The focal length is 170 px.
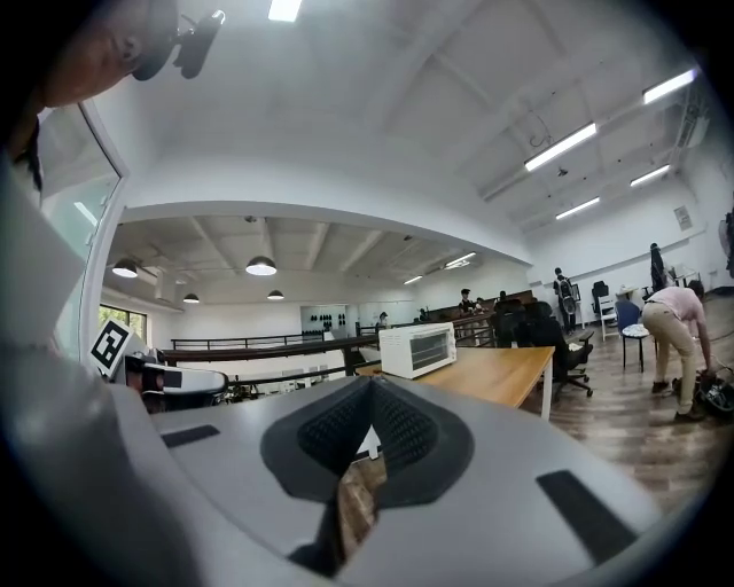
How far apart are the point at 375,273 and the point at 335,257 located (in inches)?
79.19

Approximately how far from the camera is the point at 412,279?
7.154 meters

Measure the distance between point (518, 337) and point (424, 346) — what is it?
5.470 feet

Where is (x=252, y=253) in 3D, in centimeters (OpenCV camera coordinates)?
(-369.8, -116.2, 474.3)

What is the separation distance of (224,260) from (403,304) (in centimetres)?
657.3

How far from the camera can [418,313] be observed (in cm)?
686.9

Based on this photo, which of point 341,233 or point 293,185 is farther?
point 341,233

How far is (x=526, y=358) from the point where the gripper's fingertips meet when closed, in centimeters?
120.4

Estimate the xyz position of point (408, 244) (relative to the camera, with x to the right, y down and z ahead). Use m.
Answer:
(1.230, -1.528, 5.535)

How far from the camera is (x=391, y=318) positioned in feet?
22.261

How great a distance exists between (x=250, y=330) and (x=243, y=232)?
3.670 metres

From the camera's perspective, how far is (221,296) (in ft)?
16.952

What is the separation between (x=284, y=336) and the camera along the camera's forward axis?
5965mm

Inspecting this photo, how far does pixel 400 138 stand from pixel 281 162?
188.9 centimetres

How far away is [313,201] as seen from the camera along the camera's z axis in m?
1.436

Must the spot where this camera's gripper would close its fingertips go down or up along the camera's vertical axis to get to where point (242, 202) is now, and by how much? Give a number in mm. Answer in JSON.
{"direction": "up", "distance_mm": 798}

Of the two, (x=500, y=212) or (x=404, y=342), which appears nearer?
(x=404, y=342)

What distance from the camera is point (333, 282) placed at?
23.361 feet

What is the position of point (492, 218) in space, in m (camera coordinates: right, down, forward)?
(2.696, -1.623, 3.245)

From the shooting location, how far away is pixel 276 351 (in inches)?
44.21

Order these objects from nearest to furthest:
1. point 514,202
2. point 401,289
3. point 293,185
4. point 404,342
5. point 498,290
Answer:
point 404,342
point 293,185
point 514,202
point 498,290
point 401,289

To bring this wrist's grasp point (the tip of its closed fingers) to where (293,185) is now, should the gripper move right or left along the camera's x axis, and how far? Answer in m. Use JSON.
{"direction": "left", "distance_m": 0.718}

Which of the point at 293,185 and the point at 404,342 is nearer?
the point at 404,342

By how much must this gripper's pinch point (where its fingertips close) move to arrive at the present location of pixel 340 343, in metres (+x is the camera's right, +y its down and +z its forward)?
(-0.244, 0.365, 1.234)

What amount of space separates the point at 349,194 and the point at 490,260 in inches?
217.62

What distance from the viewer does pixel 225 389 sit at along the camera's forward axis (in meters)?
0.151

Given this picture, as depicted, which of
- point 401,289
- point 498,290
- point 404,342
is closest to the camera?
point 404,342
